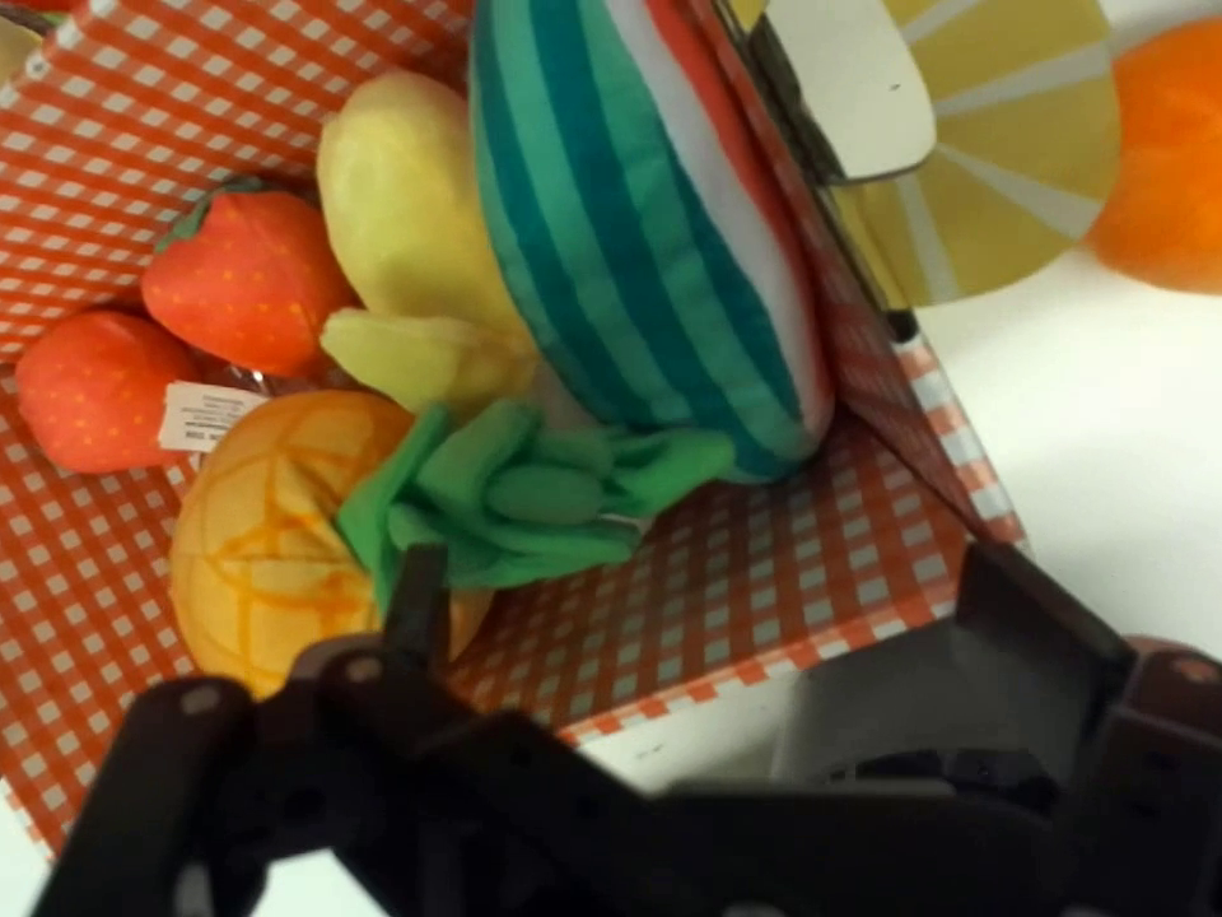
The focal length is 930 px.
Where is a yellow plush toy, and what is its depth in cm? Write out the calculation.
Pixel: (438, 348)
Opposite edges: (356, 91), (448, 409)
Apparent span = √((448 − 356)² + (409 − 91)²) = 331 px
Real span ≈ 7.5 cm
Distance = focal length × real span / apparent span = 930 × 7.5 / 331 = 21.1 cm
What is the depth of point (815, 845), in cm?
8.8
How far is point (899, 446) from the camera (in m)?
0.197
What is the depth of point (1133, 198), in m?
0.189
